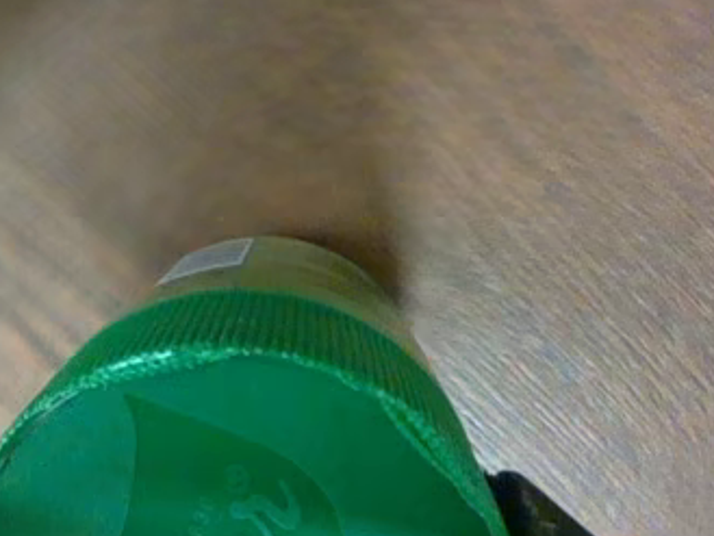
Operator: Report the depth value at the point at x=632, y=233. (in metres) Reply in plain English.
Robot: Somewhere near 0.165 meters.
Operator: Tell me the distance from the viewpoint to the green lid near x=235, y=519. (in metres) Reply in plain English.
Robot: Around 0.070 meters.
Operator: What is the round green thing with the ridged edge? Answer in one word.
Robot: Lid
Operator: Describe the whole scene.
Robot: The camera looks down at a container with a green lid, which is cut off by the bottom of the picture. It stands on a brown surface with a wood-like grain, and a soft shadow falls behind it. A small dark object shows at the bottom edge, just to the right of the lid.
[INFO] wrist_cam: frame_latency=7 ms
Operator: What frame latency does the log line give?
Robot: 7 ms
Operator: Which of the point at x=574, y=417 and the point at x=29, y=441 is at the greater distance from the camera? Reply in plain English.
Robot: The more distant is the point at x=574, y=417.
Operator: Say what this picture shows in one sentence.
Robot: A container with a ridged green lid is seen from above on a brown, wood-grained surface.
